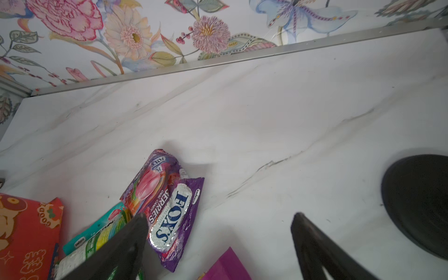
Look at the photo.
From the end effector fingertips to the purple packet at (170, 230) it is 18 cm.
